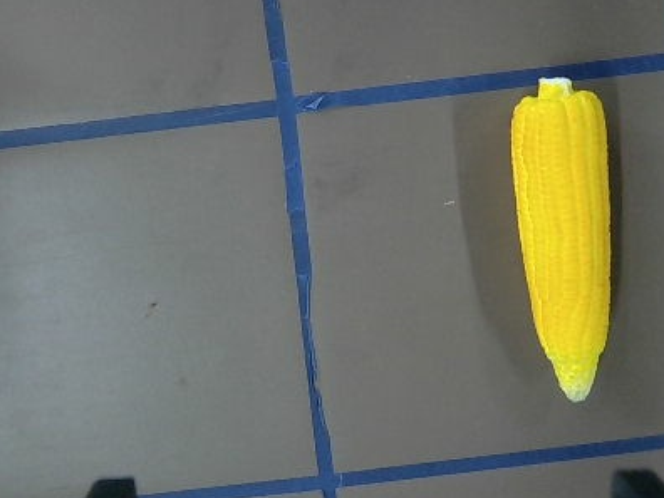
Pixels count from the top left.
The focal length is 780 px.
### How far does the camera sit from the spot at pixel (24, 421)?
~483 mm.

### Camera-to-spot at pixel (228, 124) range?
~444 mm.

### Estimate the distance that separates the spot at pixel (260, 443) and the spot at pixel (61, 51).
~265 mm.

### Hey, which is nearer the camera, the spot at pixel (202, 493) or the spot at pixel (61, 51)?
The spot at pixel (61, 51).

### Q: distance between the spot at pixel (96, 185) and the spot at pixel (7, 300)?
~90 mm.

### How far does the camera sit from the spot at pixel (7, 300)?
~464 mm.

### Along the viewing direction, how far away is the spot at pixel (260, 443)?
~494 mm.

